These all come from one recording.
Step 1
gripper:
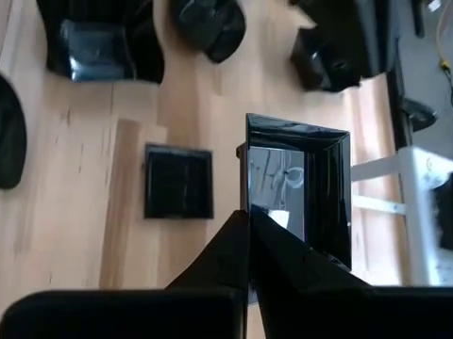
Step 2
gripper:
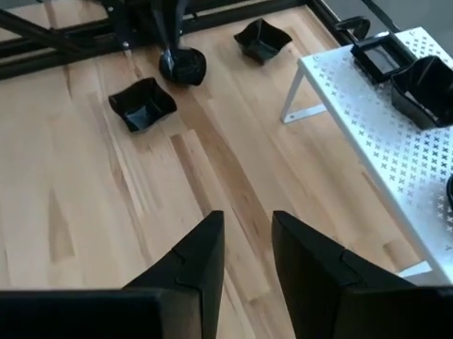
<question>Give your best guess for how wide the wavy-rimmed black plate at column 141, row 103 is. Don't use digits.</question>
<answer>eighty-four millimetres</answer>
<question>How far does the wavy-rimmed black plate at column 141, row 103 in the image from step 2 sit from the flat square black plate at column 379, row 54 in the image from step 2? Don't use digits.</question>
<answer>three hundred fifty-nine millimetres</answer>
